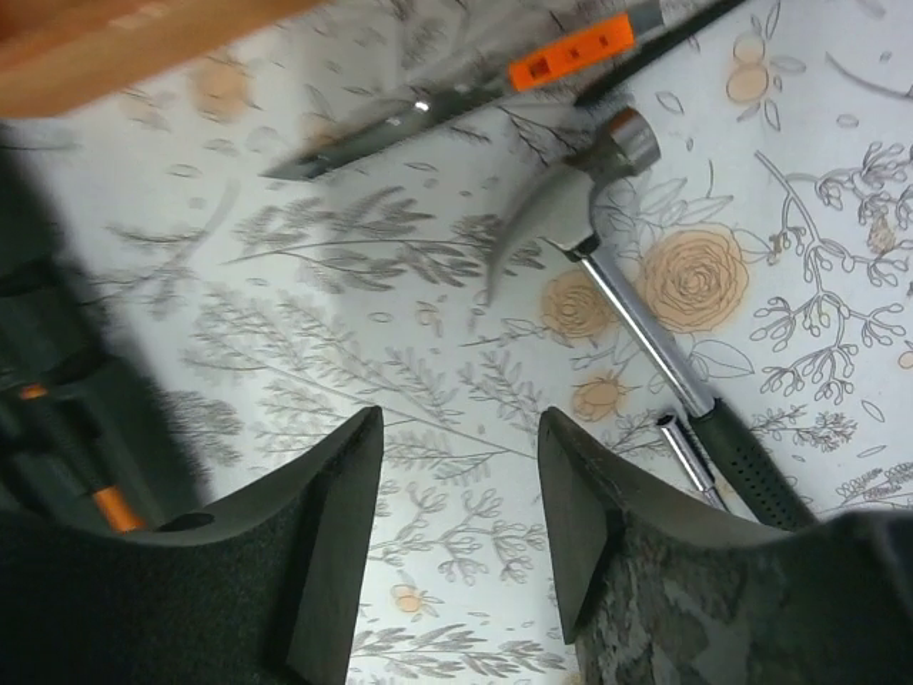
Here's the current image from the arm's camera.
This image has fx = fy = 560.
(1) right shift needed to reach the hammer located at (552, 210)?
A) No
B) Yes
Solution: B) Yes
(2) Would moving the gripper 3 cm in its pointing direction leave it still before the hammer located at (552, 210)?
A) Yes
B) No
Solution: A) Yes
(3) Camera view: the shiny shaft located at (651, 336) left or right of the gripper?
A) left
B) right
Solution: B) right
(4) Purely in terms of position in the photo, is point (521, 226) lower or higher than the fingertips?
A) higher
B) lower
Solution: A) higher
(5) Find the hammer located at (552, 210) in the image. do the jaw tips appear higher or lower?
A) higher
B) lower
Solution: B) lower
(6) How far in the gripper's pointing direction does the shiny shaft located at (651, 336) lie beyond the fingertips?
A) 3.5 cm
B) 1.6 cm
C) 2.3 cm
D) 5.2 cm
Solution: D) 5.2 cm
